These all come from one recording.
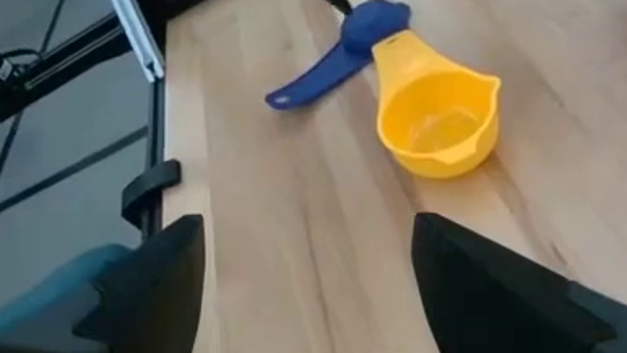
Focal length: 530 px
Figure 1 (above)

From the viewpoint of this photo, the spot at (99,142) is 2.112 m away.
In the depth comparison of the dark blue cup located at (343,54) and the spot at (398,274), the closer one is the spot at (398,274).
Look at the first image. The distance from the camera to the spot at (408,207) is 0.308 m.
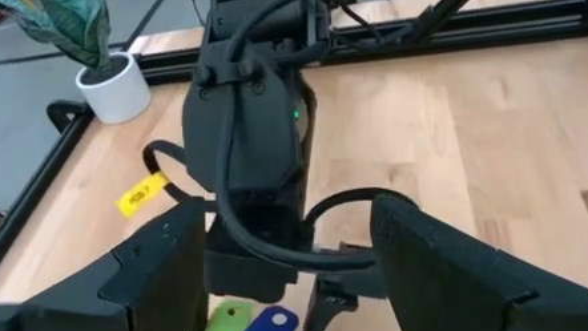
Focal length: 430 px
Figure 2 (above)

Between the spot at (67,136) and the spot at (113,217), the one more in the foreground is the spot at (113,217).
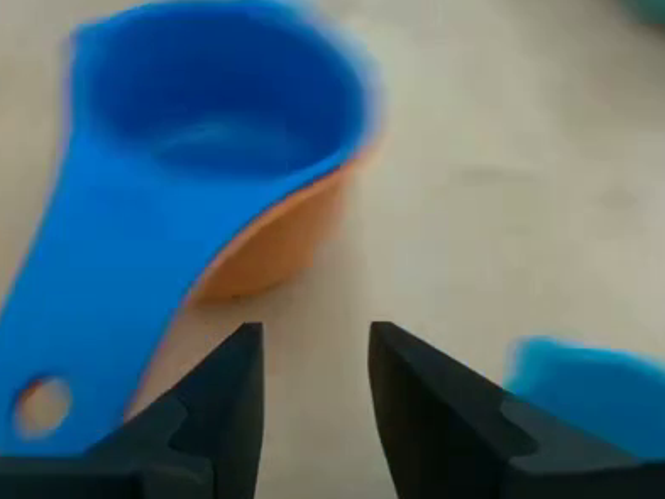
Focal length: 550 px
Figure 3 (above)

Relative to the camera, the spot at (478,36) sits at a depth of 0.293 m.
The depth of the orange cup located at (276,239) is 0.151 m.
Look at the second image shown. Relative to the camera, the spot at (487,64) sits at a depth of 0.593 m.
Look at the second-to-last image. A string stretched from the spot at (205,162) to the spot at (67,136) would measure 0.529 m.
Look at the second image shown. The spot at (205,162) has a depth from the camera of 0.219 m.
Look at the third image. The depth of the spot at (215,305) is 0.163 m.
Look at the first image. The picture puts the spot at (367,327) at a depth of 0.276 m.
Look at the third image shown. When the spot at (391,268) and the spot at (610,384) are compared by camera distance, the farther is the spot at (391,268).
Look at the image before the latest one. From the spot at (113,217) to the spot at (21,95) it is 2.741 m.
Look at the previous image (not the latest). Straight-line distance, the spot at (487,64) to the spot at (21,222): 0.655 m.
